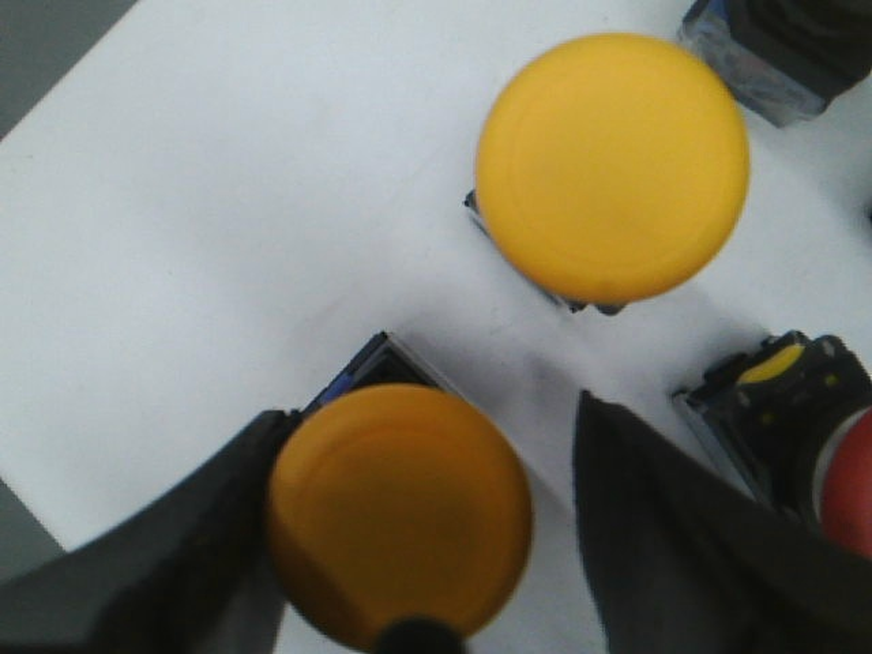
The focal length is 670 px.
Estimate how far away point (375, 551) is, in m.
0.09
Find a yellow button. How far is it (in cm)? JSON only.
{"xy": [613, 162], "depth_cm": 9.3}
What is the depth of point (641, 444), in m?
0.10
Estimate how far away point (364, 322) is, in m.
0.17
